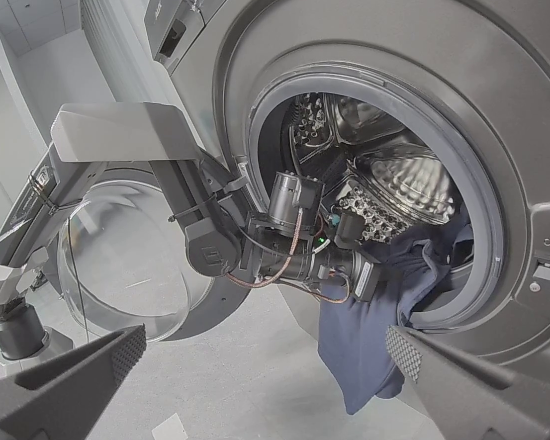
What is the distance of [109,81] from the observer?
2.978 meters

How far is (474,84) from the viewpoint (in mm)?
111

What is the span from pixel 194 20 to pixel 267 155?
0.202m

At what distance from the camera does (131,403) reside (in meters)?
0.678

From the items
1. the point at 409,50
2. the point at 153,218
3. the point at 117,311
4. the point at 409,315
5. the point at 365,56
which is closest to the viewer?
the point at 409,50

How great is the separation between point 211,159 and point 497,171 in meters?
0.370

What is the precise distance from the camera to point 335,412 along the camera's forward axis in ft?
1.645

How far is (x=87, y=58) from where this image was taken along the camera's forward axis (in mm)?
2822

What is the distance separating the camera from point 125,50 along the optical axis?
1.839 meters

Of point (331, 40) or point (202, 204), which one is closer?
point (331, 40)

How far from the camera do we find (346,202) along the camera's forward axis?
2.064 feet

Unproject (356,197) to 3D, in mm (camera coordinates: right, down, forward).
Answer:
(203, -55, 624)

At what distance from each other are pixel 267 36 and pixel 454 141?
0.587 ft

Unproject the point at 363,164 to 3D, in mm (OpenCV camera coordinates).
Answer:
(221, -136, 614)

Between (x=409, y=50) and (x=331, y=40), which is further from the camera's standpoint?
(x=331, y=40)

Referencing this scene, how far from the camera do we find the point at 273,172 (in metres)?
0.388

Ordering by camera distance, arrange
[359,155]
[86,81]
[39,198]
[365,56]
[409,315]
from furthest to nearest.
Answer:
1. [86,81]
2. [359,155]
3. [409,315]
4. [39,198]
5. [365,56]

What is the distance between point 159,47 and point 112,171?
21.4cm

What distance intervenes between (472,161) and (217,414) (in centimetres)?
76.1

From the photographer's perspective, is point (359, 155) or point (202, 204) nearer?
point (202, 204)

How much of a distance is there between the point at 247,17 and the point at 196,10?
0.273ft

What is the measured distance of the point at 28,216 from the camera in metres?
0.226

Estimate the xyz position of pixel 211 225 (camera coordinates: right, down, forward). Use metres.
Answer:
(-0.064, 0.006, 0.257)
